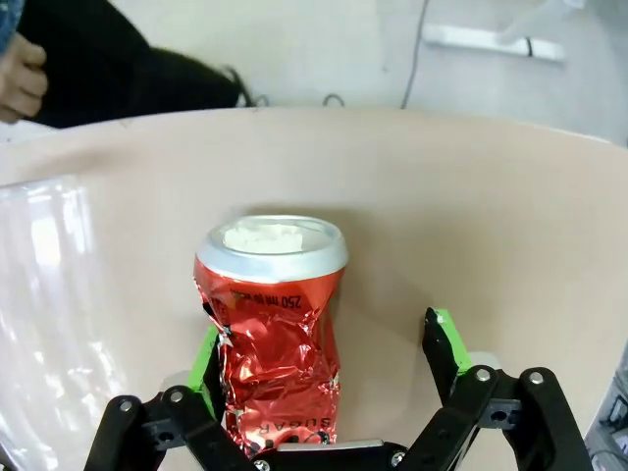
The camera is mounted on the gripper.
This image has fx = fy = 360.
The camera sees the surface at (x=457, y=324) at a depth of 14.0 centimeters.
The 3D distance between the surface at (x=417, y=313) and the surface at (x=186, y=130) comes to 11.8 centimeters.
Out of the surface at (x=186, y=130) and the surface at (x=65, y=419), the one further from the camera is the surface at (x=65, y=419).
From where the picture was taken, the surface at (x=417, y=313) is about 14.0 centimeters away.
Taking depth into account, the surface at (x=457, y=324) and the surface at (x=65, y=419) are 24.0 centimeters apart.
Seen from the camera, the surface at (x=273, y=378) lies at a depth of 10.1 centimeters.
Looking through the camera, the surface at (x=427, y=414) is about 15.2 centimeters away.
